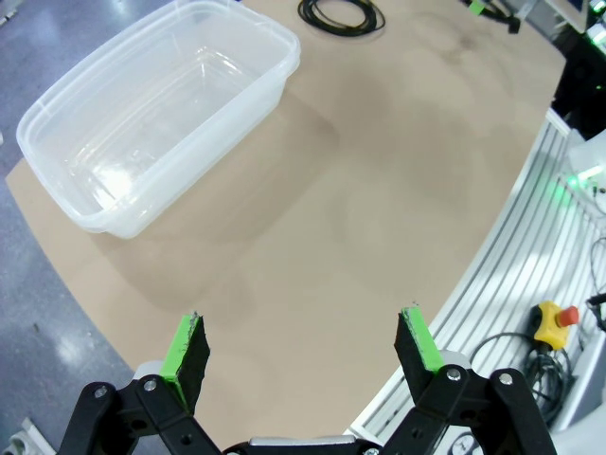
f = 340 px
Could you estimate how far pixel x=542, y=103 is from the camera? About 0.579 m
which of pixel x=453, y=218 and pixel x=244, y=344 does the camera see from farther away Pixel x=453, y=218
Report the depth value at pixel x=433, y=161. About 0.481 m
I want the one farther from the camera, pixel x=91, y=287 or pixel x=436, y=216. Pixel x=436, y=216
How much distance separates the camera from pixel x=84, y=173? About 0.394 m
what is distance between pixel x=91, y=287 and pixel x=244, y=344 About 0.204 m
